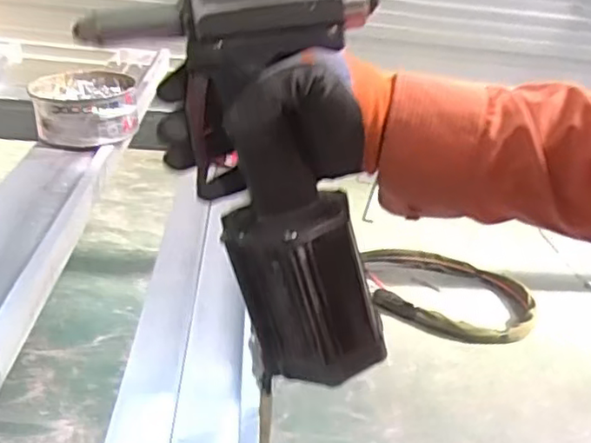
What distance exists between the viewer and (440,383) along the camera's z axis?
5.059 feet

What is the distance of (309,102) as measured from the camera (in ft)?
1.28

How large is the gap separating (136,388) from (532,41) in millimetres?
2467

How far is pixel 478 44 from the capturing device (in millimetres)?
2513

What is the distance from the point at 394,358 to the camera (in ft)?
5.22

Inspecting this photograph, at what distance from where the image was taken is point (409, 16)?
2386 mm

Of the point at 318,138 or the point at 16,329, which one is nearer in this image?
the point at 318,138

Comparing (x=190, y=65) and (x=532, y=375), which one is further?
(x=532, y=375)

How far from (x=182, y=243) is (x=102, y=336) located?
2.890ft

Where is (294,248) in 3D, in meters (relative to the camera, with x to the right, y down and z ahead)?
(-0.001, 0.018, 0.422)

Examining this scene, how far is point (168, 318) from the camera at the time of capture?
64.3 cm

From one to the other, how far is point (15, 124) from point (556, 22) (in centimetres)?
215.9

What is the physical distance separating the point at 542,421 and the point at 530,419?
2.8cm

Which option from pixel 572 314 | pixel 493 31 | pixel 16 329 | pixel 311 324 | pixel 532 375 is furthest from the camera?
pixel 493 31

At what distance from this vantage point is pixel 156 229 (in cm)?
211.4

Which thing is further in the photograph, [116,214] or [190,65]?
[116,214]

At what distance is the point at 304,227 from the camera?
1.382ft

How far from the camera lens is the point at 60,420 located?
4.221 ft

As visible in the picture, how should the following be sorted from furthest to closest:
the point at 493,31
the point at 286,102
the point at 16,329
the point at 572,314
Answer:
1. the point at 493,31
2. the point at 572,314
3. the point at 16,329
4. the point at 286,102

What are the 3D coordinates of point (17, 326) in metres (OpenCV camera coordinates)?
(-0.271, 0.102, 0.624)

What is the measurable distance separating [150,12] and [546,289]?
75.52 inches

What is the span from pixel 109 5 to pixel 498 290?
6.053 feet
